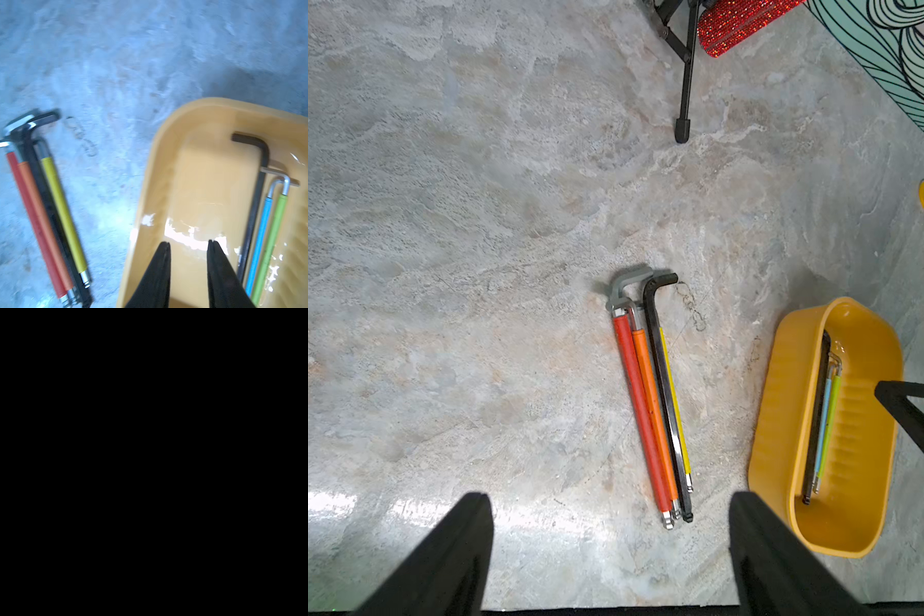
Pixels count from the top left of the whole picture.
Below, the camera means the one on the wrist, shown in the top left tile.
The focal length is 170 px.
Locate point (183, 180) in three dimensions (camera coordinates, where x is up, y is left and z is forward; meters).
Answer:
(-0.028, -0.035, 0.192)

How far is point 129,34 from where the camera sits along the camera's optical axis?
20.6 cm

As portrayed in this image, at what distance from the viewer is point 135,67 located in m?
0.21

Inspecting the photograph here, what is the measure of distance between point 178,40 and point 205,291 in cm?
26.9

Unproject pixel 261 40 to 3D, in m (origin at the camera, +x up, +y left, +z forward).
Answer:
(0.112, -0.114, 0.165)

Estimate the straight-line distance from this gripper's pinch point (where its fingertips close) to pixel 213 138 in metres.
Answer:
0.12

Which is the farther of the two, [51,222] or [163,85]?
[51,222]

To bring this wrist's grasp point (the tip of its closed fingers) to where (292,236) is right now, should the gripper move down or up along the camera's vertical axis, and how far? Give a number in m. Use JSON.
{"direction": "down", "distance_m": 0.030}

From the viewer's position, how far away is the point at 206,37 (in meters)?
0.18

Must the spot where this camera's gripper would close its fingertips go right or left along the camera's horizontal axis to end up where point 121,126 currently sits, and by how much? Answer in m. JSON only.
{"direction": "left", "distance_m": 0.053}

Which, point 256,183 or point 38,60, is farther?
point 38,60

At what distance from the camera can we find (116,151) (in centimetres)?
21.8

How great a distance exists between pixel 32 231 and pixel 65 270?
0.221 ft

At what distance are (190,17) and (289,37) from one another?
107 millimetres

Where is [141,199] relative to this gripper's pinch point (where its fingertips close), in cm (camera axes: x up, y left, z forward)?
(1.7, 2.5, 4.7)

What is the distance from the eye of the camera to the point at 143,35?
0.20 m

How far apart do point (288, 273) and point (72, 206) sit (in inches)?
10.14

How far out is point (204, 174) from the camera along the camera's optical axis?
0.608 feet

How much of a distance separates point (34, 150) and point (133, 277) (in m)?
0.19

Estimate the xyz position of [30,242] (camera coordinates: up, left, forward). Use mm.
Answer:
(-109, 160, 261)

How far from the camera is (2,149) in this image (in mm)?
263

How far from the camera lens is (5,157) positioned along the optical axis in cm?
26.2

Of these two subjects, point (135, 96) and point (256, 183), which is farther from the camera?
point (135, 96)

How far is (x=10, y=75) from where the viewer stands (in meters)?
0.25

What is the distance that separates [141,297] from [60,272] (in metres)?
0.22
